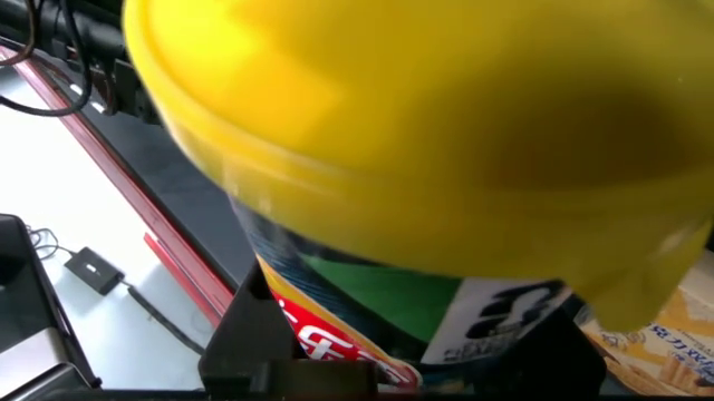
depth of the point at [40, 204] (m) = 1.5
front-most of the point at [187, 316], the point at [676, 380] = point at [676, 380]
depth reading for the point at [67, 242] (m) = 1.4
nearer of the point at [46, 22] and the point at [86, 248] = point at [46, 22]
